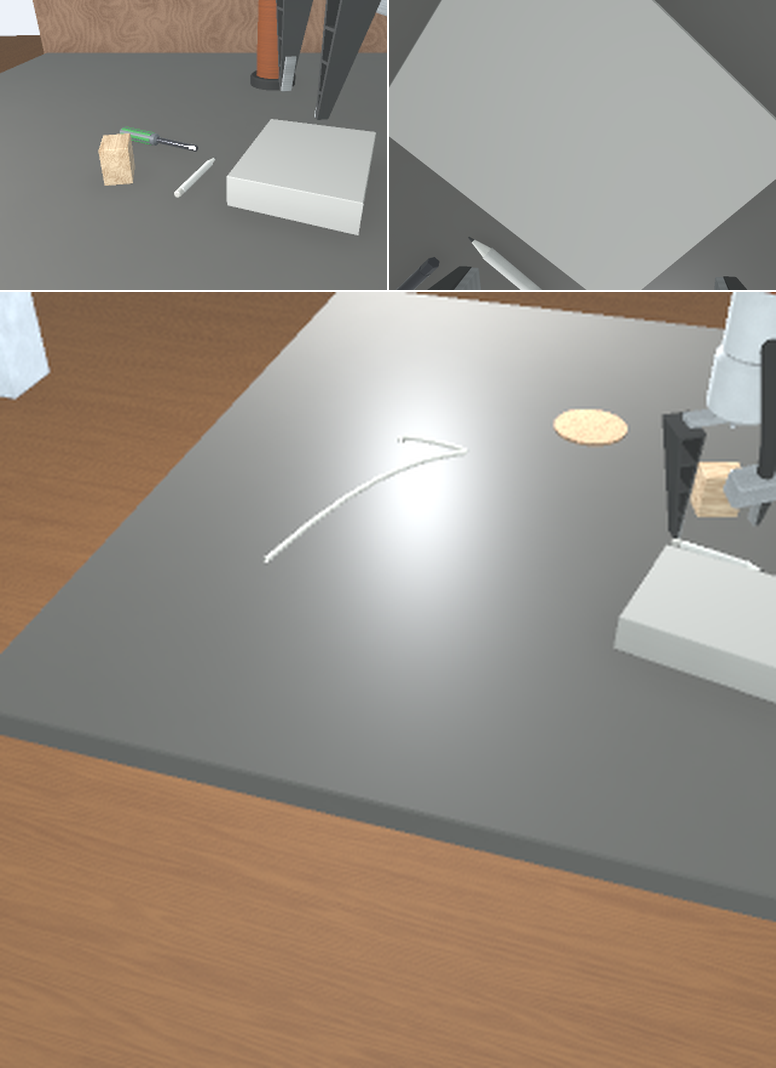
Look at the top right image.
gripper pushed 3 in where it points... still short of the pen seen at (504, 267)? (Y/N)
Y
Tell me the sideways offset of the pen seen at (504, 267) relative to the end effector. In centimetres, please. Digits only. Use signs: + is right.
-8
